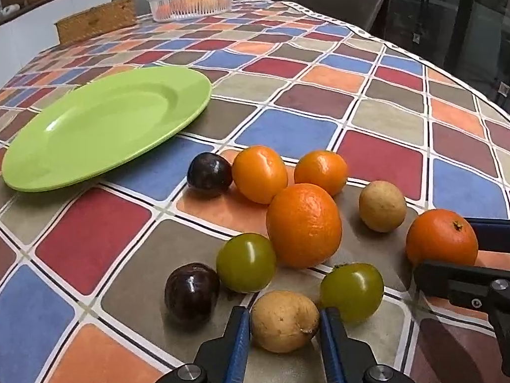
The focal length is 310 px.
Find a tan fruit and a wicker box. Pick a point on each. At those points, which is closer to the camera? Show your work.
Tan fruit: at (283, 320), depth ~ 11.1 cm
Wicker box: at (96, 22), depth ~ 60.4 cm
Compare the depths: 11.1 < 60.4
Closer to the camera: tan fruit
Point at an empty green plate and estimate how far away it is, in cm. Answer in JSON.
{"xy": [108, 123], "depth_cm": 24.5}
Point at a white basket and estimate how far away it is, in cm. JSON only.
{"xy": [192, 2], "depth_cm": 62.2}
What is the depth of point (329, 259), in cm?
15.9
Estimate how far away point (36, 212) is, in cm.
17.5
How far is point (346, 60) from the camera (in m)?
0.385
